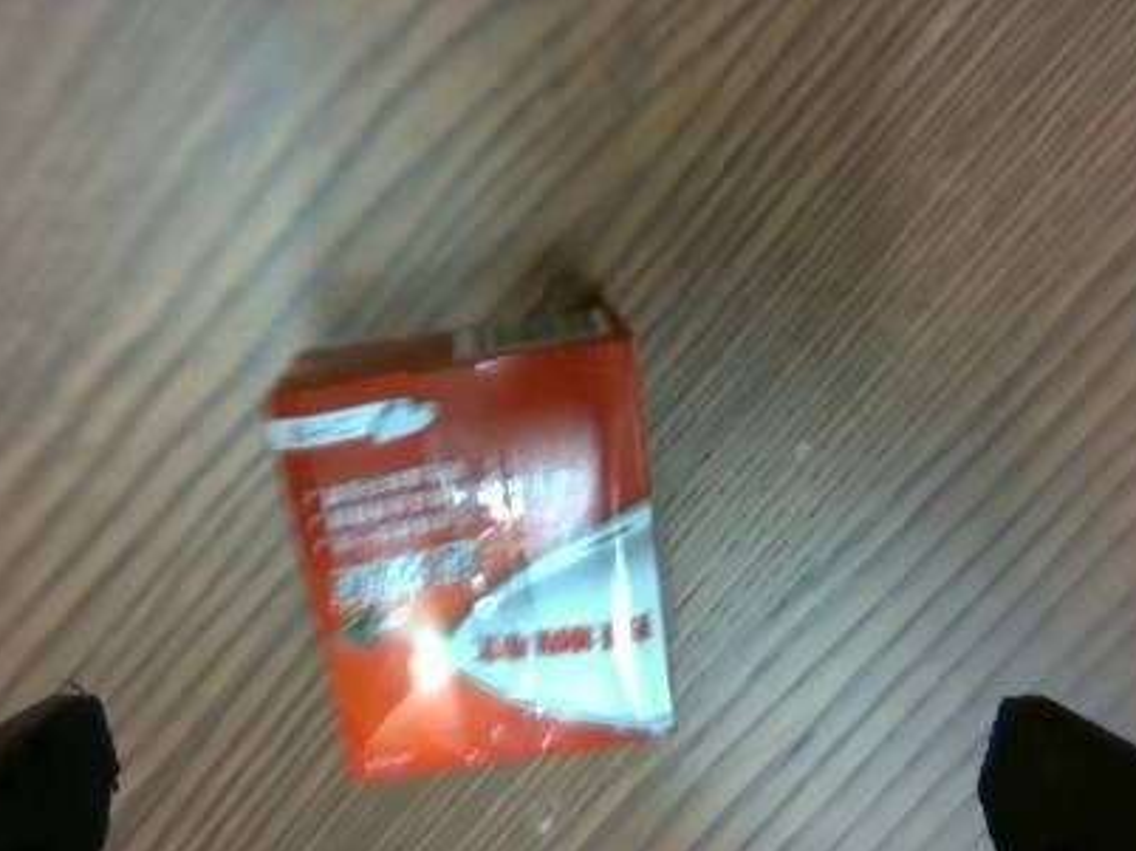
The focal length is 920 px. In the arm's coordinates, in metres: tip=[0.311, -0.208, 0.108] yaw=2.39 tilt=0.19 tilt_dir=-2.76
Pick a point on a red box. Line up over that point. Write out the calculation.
Red box: pixel (459, 439)
Going straight down, the gripper lands at: (500, 476)
Offset right in the image ≈ -0.007 m
Offset up in the image ≈ 0.007 m
Image right, in the arm's axes = (cos(yaw), sin(yaw)) = (cos(2.39), sin(2.39)) = (-0.731, 0.683)
Image up, in the arm's axes = (-sin(yaw), cos(yaw)) = (-0.683, -0.731)
Move = offset right × image right + offset up × image up = -0.007 × (-0.731, 0.683) + 0.007 × (-0.683, -0.731) = (0.000, -0.010) m
Target = tip + move = (0.311, -0.208) + (0.000, -0.010) = (0.311, -0.218) m
Distance to move = √(0.000² + (-0.010)²) = 0.010 m
Lined up before the move (within 0.02 m)? 0.010 < 0.02, so yes
